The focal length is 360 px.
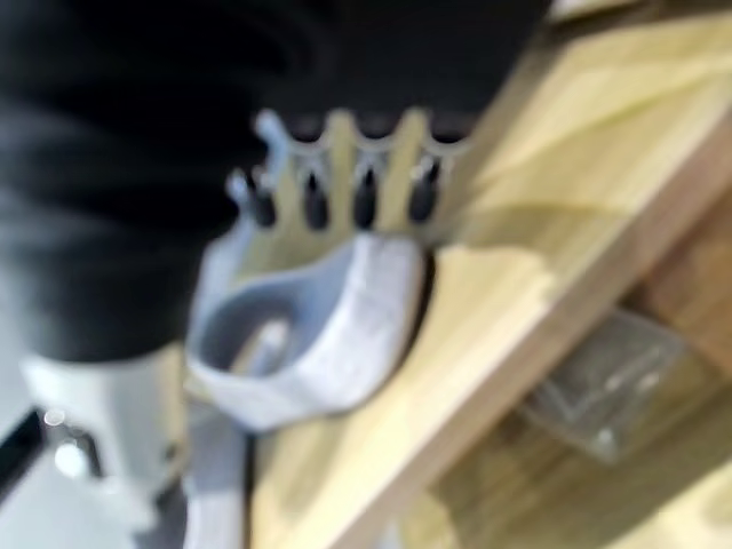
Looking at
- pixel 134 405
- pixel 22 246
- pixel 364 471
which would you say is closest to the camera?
pixel 22 246

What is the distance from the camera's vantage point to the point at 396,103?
73mm

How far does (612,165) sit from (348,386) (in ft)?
0.402

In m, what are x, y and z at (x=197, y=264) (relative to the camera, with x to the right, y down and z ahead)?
(-0.031, -0.006, 0.074)

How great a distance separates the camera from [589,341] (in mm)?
209

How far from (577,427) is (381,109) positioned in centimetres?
20.9

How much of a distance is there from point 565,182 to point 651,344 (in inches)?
4.61

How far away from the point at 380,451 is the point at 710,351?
157 millimetres

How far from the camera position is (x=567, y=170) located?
0.412 ft

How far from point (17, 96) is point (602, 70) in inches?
6.81

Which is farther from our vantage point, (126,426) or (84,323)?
(126,426)

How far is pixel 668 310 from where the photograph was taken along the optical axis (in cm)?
18.2

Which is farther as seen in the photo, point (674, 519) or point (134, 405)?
point (674, 519)

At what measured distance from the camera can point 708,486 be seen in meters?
0.146

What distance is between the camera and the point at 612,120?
119 mm

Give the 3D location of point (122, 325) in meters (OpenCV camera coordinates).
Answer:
(-0.048, 0.007, 0.077)

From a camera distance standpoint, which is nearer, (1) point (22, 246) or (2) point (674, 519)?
(1) point (22, 246)

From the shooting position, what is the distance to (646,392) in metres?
0.178

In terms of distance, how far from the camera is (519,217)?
13.4cm

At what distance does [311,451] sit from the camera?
0.175 metres

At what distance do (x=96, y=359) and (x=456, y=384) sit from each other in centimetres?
10.4

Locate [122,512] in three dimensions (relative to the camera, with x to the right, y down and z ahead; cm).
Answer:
(-7.8, 7.6, 12.5)

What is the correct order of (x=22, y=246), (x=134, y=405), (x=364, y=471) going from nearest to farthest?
(x=22, y=246) → (x=134, y=405) → (x=364, y=471)
